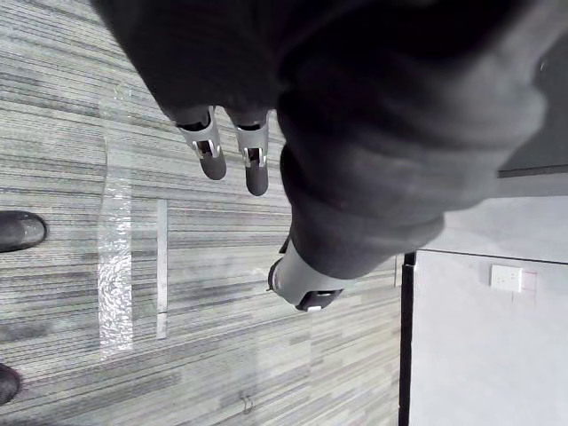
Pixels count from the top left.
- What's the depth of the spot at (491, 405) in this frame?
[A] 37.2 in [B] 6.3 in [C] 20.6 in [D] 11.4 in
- [A] 37.2 in
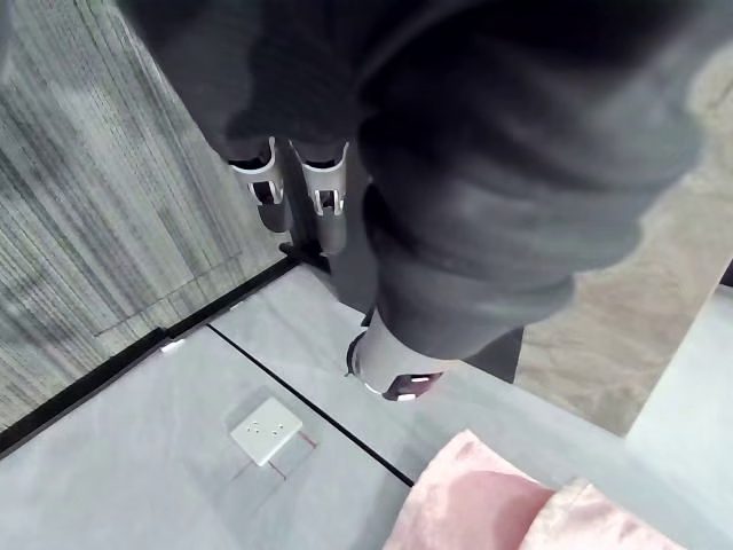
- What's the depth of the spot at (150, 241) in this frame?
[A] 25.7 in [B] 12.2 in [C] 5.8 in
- [A] 25.7 in
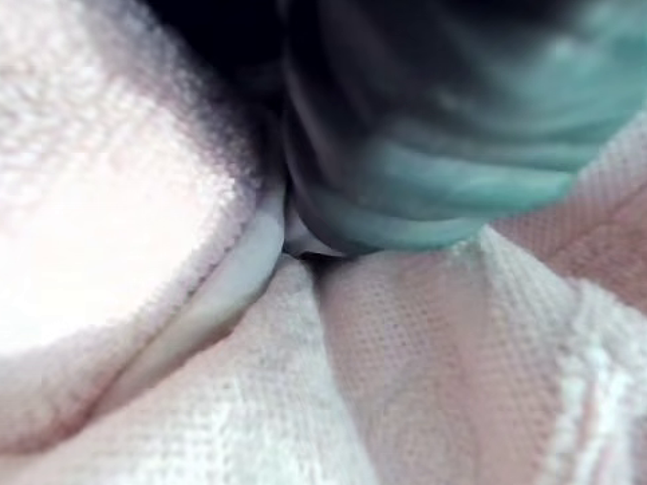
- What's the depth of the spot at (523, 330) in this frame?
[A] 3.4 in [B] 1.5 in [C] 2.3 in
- [A] 3.4 in
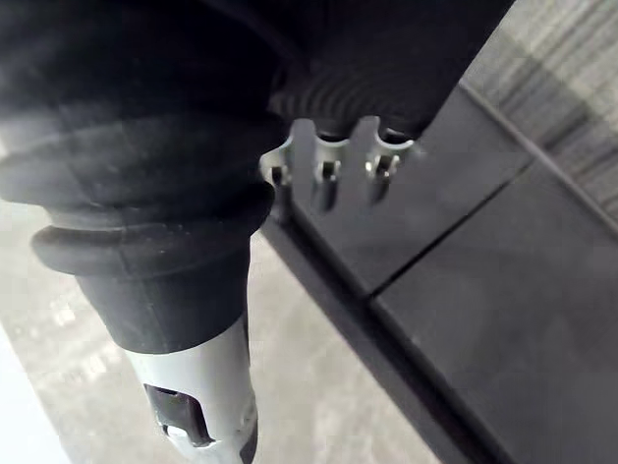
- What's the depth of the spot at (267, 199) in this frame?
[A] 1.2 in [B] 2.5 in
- [B] 2.5 in
